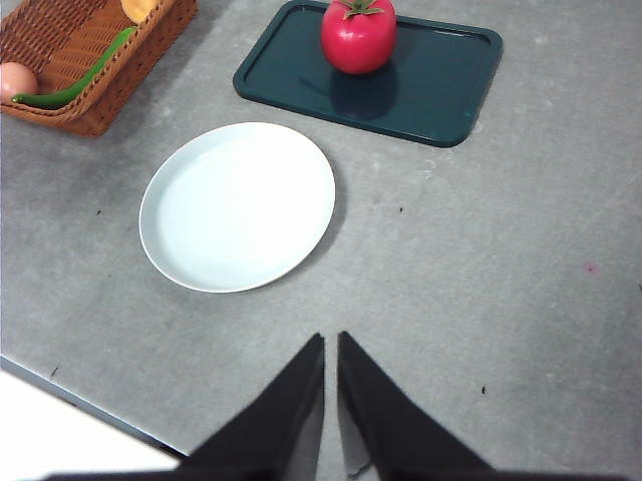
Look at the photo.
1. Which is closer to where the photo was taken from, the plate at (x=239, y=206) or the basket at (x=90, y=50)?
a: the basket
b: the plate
b
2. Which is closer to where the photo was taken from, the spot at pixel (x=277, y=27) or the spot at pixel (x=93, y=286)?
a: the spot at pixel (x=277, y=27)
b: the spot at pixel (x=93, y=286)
b
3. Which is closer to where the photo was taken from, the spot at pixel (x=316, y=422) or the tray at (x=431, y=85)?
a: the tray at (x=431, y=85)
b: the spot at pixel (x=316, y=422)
b
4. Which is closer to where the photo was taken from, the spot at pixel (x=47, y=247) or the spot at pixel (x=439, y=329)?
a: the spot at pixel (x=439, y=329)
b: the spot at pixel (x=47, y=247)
a
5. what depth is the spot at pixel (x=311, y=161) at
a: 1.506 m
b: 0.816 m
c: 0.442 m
c
